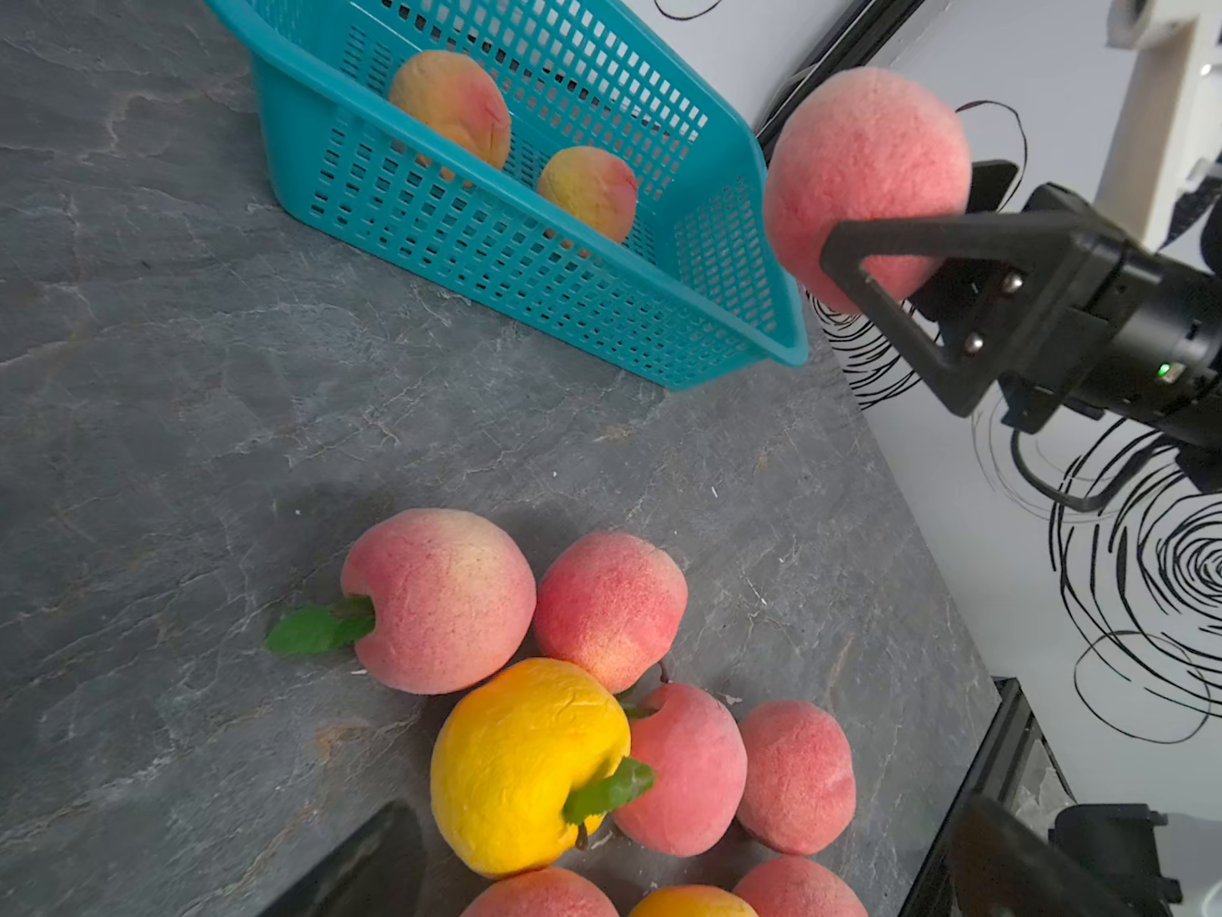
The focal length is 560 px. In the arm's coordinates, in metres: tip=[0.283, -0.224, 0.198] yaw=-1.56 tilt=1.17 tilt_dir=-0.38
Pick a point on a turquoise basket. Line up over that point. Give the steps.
Turquoise basket: at (683, 303)
Going straight down, the gripper lands at: (360, 851)
Offset right in the picture ~ 0.078 m
Offset up in the picture ~ 0.262 m
Picture right, in the arm's axes = (cos(yaw), sin(yaw)) = (cos(-1.56), sin(-1.56)) = (0.011, -1.000)
Picture up, in the arm's axes = (-sin(yaw), cos(yaw)) = (1.000, 0.011)
Move = offset right * picture right + offset up * picture up = 0.078 * (0.011, -1.000) + 0.262 * (1.000, 0.011) = (0.263, -0.075) m
Goal = tip + move = (0.283, -0.224) + (0.263, -0.075) = (0.546, -0.299) m
Distance to move = sqrt(0.263**2 + (-0.075)**2) = 0.273 m
Lined up before moving (within 0.02 m)? 0.273 >= 0.02, so no
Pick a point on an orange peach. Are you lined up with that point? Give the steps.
Orange peach: at (588, 182)
Going straight down, the gripper lands at: (360, 851)
Offset right in the picture ~ 0.025 m
Offset up in the picture ~ 0.371 m
Picture right, in the arm's axes = (cos(yaw), sin(yaw)) = (cos(-1.56), sin(-1.56)) = (0.011, -1.000)
Picture up, in the arm's axes = (-sin(yaw), cos(yaw)) = (1.000, 0.011)
Move = offset right * picture right + offset up * picture up = 0.025 * (0.011, -1.000) + 0.371 * (1.000, 0.011) = (0.371, -0.021) m
Goal = tip + move = (0.283, -0.224) + (0.371, -0.021) = (0.654, -0.245) m
Distance to move = sqrt(0.371**2 + (-0.021)**2) = 0.372 m
Lined up (within 0.02 m)? 0.372 >= 0.02, so no
